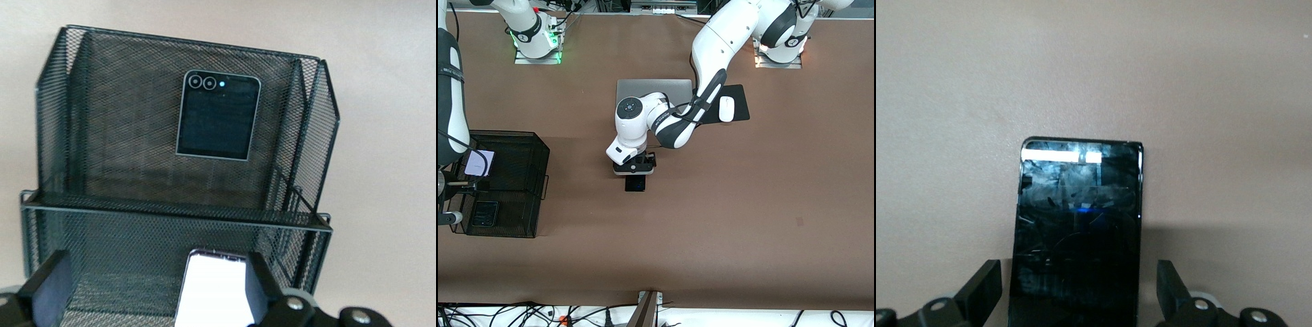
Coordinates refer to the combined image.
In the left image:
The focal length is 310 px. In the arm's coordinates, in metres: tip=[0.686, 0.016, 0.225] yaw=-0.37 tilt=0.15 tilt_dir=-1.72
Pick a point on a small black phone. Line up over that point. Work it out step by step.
Small black phone: pixel (219, 116)
Spot straight below the gripper: (164, 147)
Error right in the picture ≈ 0.053 m
Error up in the picture ≈ 0.052 m
Picture right, in the arm's axes = (cos(yaw), sin(yaw)) = (cos(-0.37), sin(-0.37)) = (0.932, -0.362)
Picture up, in the arm's axes = (-sin(yaw), cos(yaw)) = (0.362, 0.932)
Move = error right × picture right + error up × picture up = 0.053 × (0.932, -0.362) + 0.052 × (0.362, 0.932) = (0.068, 0.029) m
New position = tip + move = (0.686, 0.016) + (0.068, 0.029) = (0.754, 0.045) m
Distance to move = √(0.068² + 0.029²) = 0.074 m
Lined up before moving (within 0.02 m)? 0.074 ≥ 0.02, so no
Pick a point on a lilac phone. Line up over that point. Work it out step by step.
Lilac phone: pixel (215, 292)
Spot straight below the gripper: (164, 147)
Error right in the picture ≈ 0.044 m
Error up in the picture ≈ -0.097 m
Picture right, in the arm's axes = (cos(yaw), sin(yaw)) = (cos(-0.37), sin(-0.37)) = (0.932, -0.362)
Picture up, in the arm's axes = (-sin(yaw), cos(yaw)) = (0.362, 0.932)
Move = error right × picture right + error up × picture up = 0.044 × (0.932, -0.362) + (-0.097) × (0.362, 0.932) = (0.006, -0.106) m
New position = tip + move = (0.686, 0.016) + (0.006, -0.106) = (0.692, -0.090) m
Distance to move = √(0.006² + (-0.106)²) = 0.106 m
Lined up before moving (within 0.02 m)? 0.106 ≥ 0.02, so no
